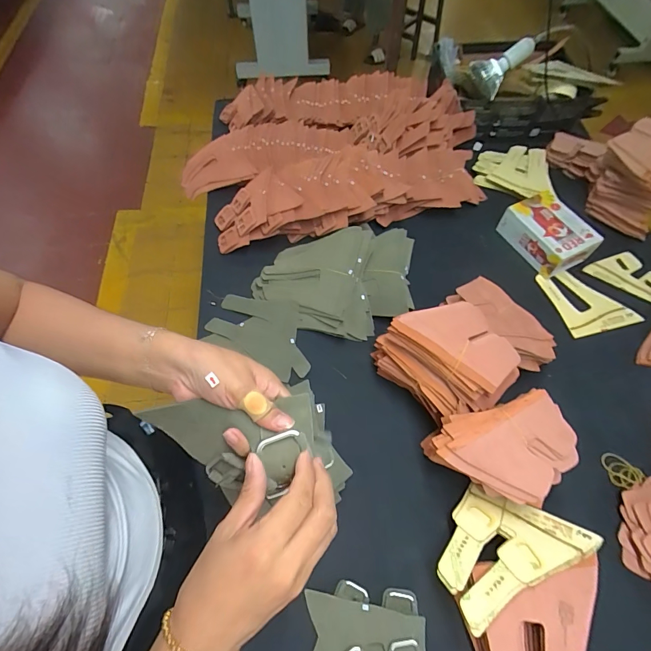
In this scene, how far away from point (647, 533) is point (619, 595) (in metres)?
0.094

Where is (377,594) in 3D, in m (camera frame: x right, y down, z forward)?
(0.071, 0.372, 0.506)

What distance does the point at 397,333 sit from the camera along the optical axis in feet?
1.840

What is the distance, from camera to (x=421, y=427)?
2.017 ft

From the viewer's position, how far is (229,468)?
0.330 meters

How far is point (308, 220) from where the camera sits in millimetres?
744

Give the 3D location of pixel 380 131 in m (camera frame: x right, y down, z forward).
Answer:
(0.132, -0.471, 0.888)

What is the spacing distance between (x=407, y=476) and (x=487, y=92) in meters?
0.867

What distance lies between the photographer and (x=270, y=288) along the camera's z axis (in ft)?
2.306

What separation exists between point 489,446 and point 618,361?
1.235ft

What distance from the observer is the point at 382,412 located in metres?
0.637

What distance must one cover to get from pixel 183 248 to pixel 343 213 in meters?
1.112

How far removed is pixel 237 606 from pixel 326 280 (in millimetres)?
514

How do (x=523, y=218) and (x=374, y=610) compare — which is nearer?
(x=374, y=610)

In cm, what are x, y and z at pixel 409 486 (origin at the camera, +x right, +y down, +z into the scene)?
(13.4, 25.5, 58.0)

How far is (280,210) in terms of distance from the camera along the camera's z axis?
72.5 centimetres

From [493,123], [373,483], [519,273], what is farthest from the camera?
[493,123]

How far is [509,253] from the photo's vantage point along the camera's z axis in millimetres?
788

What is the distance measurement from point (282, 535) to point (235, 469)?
101 millimetres

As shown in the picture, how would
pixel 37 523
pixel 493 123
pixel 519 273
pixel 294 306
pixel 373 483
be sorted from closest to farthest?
1. pixel 37 523
2. pixel 373 483
3. pixel 294 306
4. pixel 519 273
5. pixel 493 123

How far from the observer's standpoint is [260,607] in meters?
0.229

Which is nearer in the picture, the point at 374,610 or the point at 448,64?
the point at 374,610

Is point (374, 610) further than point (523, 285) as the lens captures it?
No
